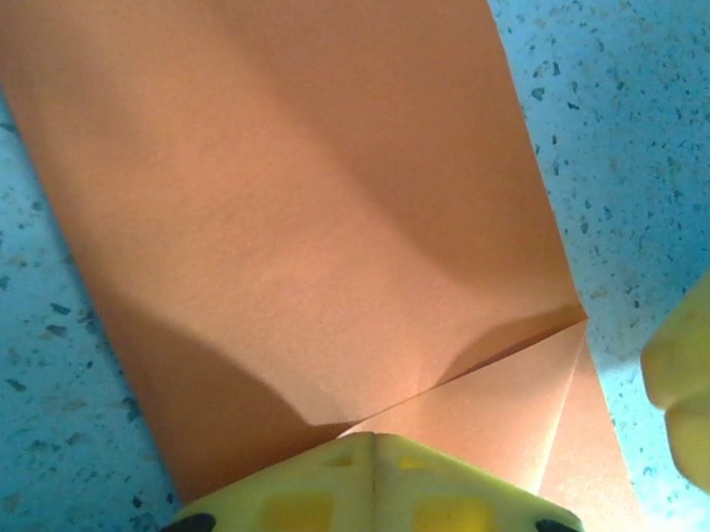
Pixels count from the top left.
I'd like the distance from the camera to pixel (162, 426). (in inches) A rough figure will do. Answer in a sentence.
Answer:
The camera is separated from pixel (162, 426) by 3 in.
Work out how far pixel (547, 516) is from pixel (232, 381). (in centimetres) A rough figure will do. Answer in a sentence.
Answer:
Measured in 3D, the distance from pixel (547, 516) to pixel (232, 381) is 5 cm.
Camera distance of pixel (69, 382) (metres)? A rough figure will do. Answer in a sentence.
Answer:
Measured from the camera, pixel (69, 382) is 0.08 m away.
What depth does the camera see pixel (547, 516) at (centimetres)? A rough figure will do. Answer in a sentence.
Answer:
Pixel (547, 516) has a depth from the camera of 6 cm.
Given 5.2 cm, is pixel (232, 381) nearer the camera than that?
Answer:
no
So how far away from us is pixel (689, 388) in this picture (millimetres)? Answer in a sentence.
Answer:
From the lens, pixel (689, 388) is about 109 mm away.
